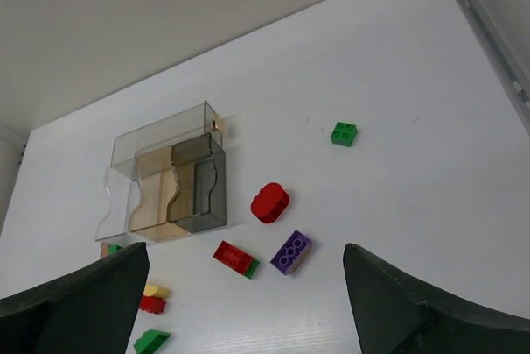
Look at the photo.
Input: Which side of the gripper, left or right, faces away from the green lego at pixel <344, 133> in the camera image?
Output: left
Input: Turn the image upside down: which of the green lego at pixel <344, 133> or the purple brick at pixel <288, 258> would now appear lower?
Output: the green lego
